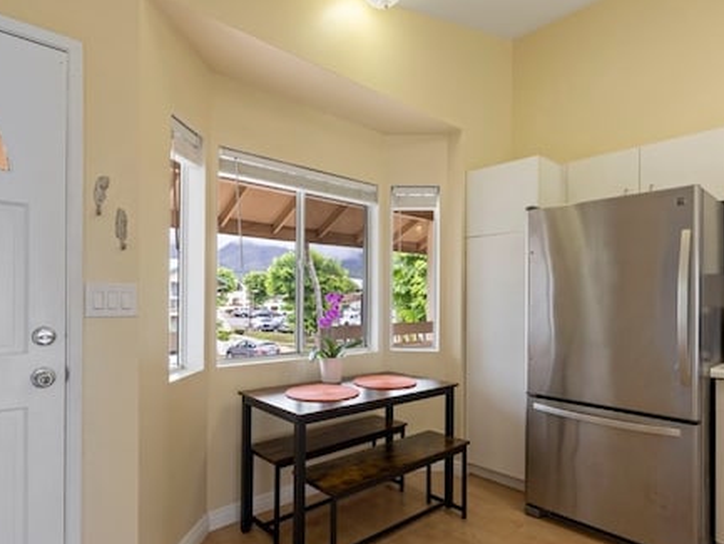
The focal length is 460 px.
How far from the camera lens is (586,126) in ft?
10.5

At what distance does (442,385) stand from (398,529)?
801mm

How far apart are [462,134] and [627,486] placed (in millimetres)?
2352

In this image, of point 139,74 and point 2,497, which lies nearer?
point 2,497

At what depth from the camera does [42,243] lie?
160 cm

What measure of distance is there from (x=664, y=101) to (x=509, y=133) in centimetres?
106

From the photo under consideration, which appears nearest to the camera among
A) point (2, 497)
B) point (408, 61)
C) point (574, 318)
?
point (2, 497)

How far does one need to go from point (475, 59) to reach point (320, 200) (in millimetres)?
1571

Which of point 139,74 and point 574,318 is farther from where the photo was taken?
point 574,318

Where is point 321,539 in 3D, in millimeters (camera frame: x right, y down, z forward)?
(-205, 1387, 2278)

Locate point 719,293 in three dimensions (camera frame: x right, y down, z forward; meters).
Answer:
(1.77, 0.11, 2.19)

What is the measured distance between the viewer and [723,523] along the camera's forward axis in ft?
6.55

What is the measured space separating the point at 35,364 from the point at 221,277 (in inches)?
45.0

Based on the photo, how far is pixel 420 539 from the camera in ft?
7.47

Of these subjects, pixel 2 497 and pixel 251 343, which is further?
pixel 251 343

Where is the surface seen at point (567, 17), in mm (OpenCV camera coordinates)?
(1473, -1801, 3328)

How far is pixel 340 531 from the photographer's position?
234cm

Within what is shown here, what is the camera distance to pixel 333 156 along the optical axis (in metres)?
3.06

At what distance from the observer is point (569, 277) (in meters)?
2.39

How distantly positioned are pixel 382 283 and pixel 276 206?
0.91 m

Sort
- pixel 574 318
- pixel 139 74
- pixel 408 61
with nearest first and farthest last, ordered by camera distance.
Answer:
1. pixel 139 74
2. pixel 574 318
3. pixel 408 61

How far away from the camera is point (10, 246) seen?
155 centimetres

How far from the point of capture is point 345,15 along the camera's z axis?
104 inches
